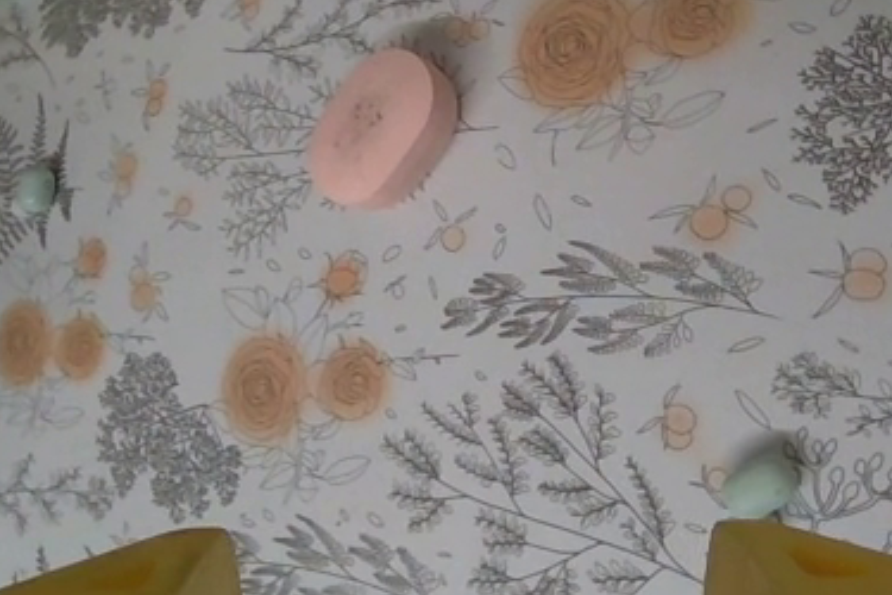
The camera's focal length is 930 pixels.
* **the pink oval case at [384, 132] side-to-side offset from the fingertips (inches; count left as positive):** 1.0
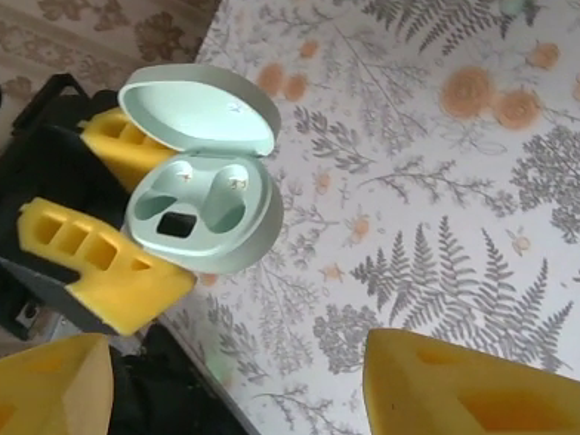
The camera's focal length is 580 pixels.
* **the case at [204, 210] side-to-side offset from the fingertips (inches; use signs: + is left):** 0.3
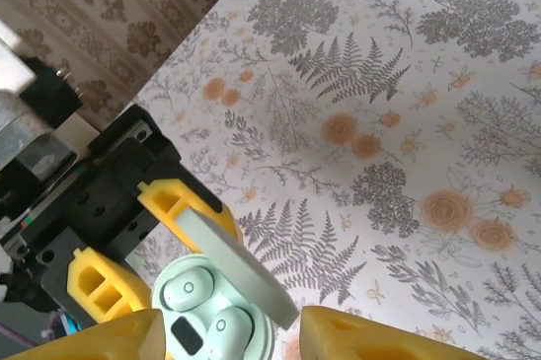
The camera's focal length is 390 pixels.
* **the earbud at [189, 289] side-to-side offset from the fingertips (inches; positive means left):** 0.7
